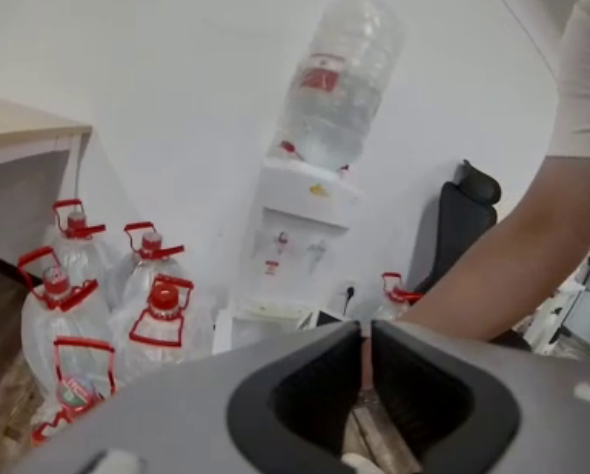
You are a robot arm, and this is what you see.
> nearer the camera? the spot at (450, 259) or the upturned bottle seen at (335, 80)
the upturned bottle seen at (335, 80)
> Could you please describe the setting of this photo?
An indoor room with white walls
> Tell me if the spot at (536, 159) is beyond 500 millimetres from the camera. Yes or no?
yes
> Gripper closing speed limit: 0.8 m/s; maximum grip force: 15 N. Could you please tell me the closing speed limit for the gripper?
0.8 m/s
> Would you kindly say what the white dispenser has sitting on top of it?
A large clear water bottle is sitting upside down on top of the dispenser.
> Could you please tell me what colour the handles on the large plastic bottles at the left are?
The handles are red.
